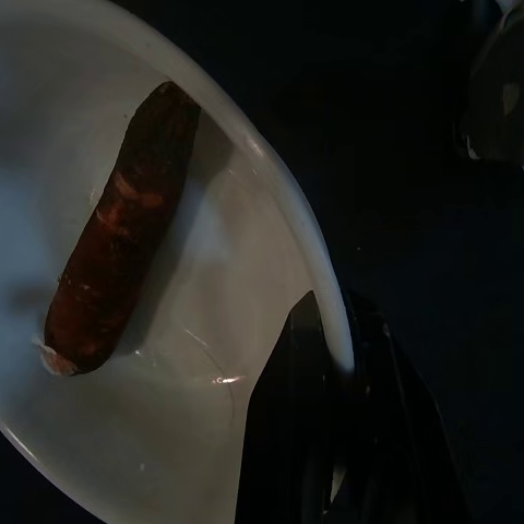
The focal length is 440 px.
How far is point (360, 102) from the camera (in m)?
0.381
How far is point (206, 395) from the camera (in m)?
0.145
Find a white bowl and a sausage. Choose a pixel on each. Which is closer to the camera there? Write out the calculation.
White bowl: pixel (135, 437), depth ≈ 14.9 cm
Sausage: pixel (107, 268), depth ≈ 12.6 cm
Compare the depths: 12.6 < 14.9
Answer: sausage
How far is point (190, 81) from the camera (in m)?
0.068
